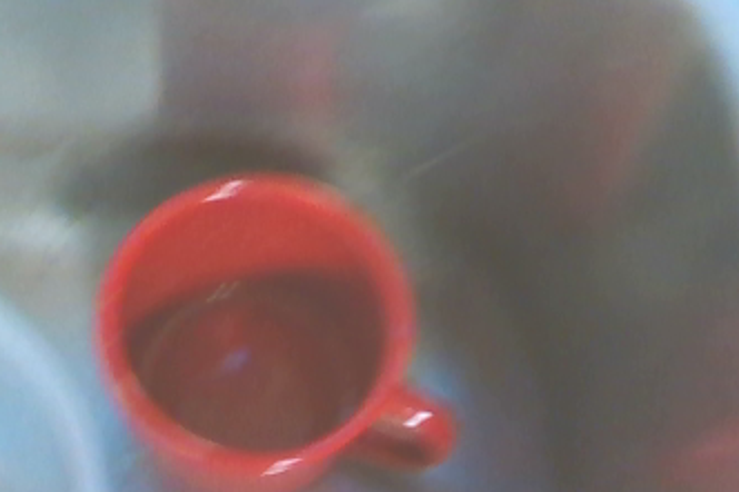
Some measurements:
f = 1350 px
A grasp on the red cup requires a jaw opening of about 8.9 centimetres.
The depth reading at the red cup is 45.1 centimetres.
